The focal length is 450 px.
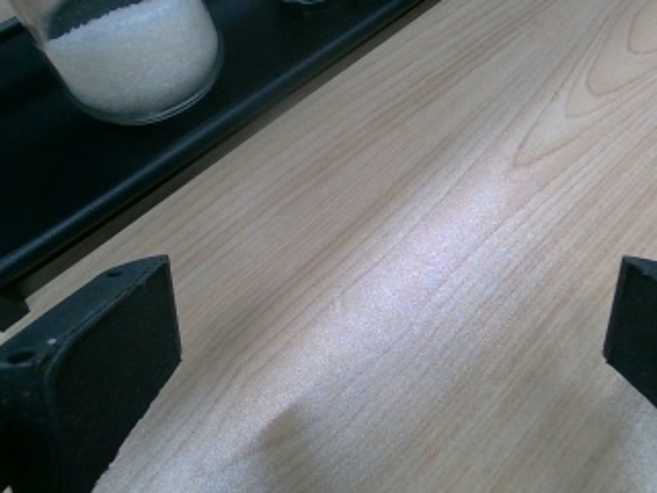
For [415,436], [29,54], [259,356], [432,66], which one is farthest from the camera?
[29,54]

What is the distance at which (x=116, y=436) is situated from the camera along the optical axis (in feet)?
0.225

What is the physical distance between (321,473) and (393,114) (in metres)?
0.128

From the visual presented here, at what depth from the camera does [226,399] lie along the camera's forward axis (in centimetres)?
11.8

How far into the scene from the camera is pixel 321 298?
130 mm

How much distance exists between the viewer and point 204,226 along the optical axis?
0.157 m

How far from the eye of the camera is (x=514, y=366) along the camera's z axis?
0.106m

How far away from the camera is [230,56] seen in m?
0.200

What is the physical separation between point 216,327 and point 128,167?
2.97 inches

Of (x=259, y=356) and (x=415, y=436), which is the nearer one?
(x=415, y=436)

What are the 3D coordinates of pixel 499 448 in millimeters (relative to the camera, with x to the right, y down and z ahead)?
(38, 45, 96)

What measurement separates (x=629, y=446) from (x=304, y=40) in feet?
0.608

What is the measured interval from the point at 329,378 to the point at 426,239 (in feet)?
0.166

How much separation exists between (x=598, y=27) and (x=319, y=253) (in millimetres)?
151

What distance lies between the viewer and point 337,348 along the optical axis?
0.391 ft

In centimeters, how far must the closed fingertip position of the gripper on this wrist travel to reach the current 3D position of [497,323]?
3.2

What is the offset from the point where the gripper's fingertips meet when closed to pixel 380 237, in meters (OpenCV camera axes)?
(0.002, -0.009, 0.026)

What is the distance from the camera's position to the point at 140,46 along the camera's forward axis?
0.155 meters

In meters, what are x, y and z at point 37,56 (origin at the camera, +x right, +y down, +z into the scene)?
(-0.154, -0.101, 0.239)

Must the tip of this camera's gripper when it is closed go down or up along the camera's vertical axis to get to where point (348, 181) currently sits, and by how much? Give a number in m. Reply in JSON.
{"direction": "up", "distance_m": 0.029}

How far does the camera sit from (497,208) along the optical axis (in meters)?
0.135

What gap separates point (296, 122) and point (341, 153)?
0.029 m

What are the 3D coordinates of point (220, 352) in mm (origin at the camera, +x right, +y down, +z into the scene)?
(-30, 30, 127)

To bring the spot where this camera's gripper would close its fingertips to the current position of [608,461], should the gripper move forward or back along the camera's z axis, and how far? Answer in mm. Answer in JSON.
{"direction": "back", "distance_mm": 22}

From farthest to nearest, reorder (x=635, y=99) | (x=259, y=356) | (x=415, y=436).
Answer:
(x=635, y=99) → (x=259, y=356) → (x=415, y=436)

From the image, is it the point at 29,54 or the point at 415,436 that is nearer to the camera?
the point at 415,436
